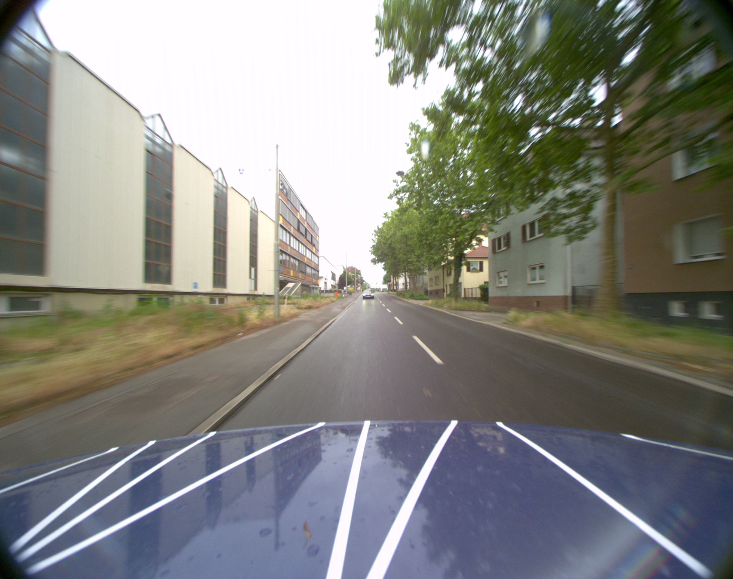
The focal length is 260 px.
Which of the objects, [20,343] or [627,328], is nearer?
[627,328]

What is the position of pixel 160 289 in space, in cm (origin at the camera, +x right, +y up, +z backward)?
(-1149, 14, -1428)

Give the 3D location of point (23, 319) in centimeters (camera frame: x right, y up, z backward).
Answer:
(-1164, -92, -871)

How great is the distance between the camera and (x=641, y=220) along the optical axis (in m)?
10.8

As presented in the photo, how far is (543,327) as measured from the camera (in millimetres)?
7836

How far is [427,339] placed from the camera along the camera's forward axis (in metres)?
8.35

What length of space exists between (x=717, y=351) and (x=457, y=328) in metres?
6.23

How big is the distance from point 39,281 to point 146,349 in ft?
26.0

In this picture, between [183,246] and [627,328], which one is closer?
[627,328]

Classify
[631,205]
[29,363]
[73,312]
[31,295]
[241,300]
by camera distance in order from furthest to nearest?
[241,300]
[631,205]
[73,312]
[31,295]
[29,363]

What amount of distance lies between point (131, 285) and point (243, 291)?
36.3 feet

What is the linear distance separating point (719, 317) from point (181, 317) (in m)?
17.2

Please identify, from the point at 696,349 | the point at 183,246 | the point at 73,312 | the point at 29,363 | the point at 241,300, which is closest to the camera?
the point at 696,349

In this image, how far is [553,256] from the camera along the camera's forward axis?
53.6 feet

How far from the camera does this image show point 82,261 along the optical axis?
1036 centimetres

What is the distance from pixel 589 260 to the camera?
15295mm

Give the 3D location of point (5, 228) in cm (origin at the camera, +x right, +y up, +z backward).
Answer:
(-1158, 206, -822)

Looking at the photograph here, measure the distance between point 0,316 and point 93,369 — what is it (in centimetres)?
799

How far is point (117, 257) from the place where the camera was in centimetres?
1183

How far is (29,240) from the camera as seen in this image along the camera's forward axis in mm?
8830

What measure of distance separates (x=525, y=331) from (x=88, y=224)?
57.0 ft

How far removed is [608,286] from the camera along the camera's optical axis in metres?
6.90

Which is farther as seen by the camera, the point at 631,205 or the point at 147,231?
the point at 147,231
